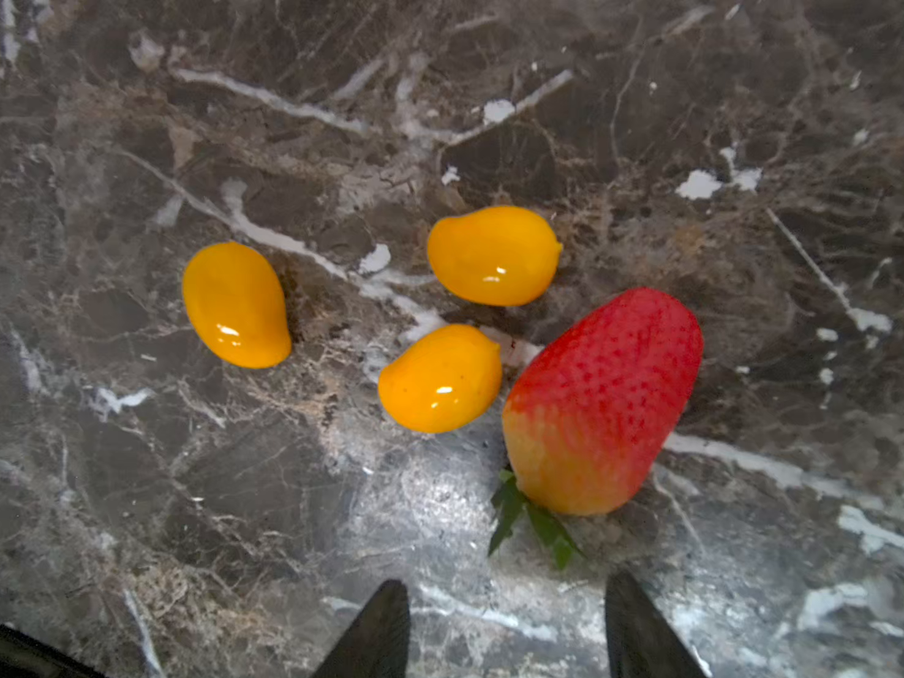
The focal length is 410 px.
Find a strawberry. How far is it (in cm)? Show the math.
Pixel: (597, 399)
Opposite edges: (514, 385), (650, 465)
Size in pixels = √((650 - 514)² + (465 - 385)²) = 158 px
True size ≈ 3.8 cm
Depth = focal length · true size / size in pixels = 410 · 3.8 / 158 = 9.9 cm
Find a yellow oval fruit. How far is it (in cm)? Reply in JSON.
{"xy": [234, 299], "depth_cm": 12.6}
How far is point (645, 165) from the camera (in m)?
0.12
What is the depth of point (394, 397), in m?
0.12
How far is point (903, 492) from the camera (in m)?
0.11
